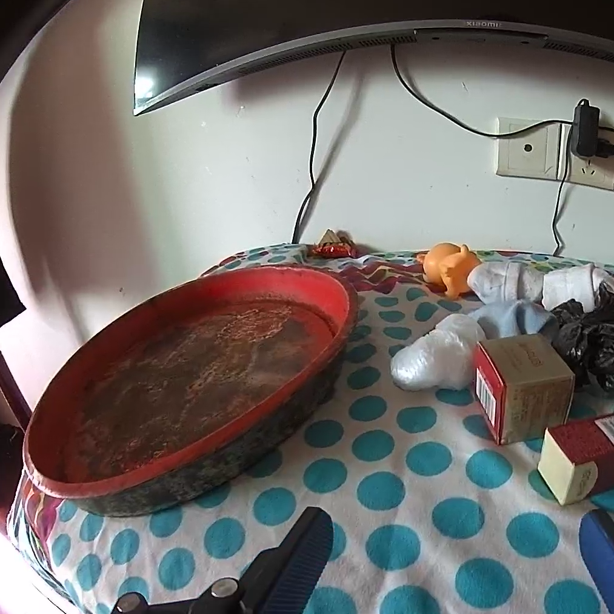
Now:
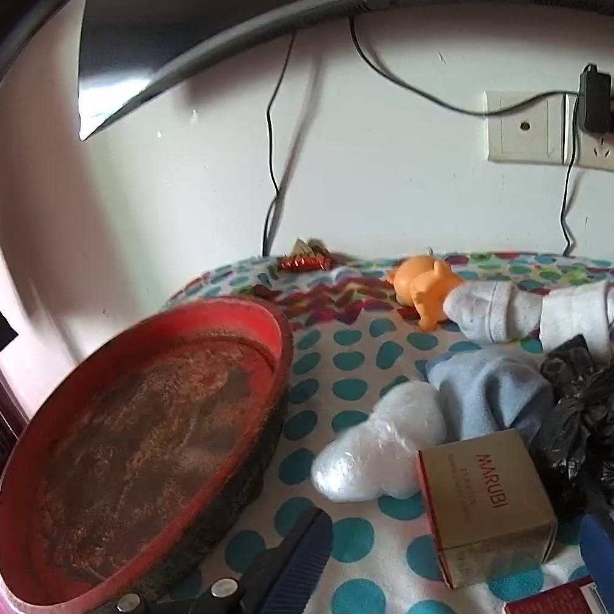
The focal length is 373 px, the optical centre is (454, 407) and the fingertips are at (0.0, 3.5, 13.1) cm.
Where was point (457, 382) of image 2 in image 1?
[493, 315]
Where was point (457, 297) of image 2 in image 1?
[480, 272]
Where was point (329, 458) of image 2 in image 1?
[404, 354]
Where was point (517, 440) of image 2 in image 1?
[542, 337]
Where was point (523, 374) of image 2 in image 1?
[540, 309]
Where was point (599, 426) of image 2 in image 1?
[595, 329]
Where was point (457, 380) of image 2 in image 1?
[492, 314]
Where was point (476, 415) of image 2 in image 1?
[510, 330]
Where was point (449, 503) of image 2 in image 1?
[503, 361]
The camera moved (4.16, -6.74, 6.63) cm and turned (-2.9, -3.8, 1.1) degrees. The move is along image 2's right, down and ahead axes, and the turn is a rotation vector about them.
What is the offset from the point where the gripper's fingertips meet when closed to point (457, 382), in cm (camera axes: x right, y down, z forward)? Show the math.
In image 1: (493, 315)
Lens distortion: small
Without the rotation = (493, 315) rotated by (2.9, 3.8, -1.1) degrees = (517, 293)
Disparity in y = 293 - 382 = -89 px
Pixels from centre = 293 - 407 = -114 px
Depth = (focal length × move down - pixels from centre × move ahead) / disparity = (373 × (-6.74) - (-114) × 6.63) / (-89) = (-2514.02 - (-755.82)) / (-89) = -1758.2 / (-89) = 19.8 cm
Right of the camera = (x - centre x) × depth / focal length = (457 - 454) × 19.8 / 373 = 0.2 cm
Down from the camera = (y - centre y) × depth / focal length = (382 - 407) × 19.8 / 373 = -1.3 cm
Offset = (right, down, depth) - fingertips = (0.2, -1.3, 19.8) - (0.0, 3.5, 13.1) = (0.2, -4.8, 6.7) cm
If I closed now, would that point be between the fingertips? no
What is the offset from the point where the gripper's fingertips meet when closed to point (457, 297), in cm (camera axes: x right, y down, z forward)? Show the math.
In image 1: (480, 272)
Lens distortion: too large to triangulate
Depth ≈ 26.4 cm
Right of the camera ≈ 0.2 cm
Down from the camera ≈ -8.0 cm
Offset = (right, down, depth) - fingertips = (0.2, -8.0, 26.4) - (0.0, 3.5, 13.1) = (0.2, -11.5, 13.3) cm
If I closed now, would that point be between the fingertips? no
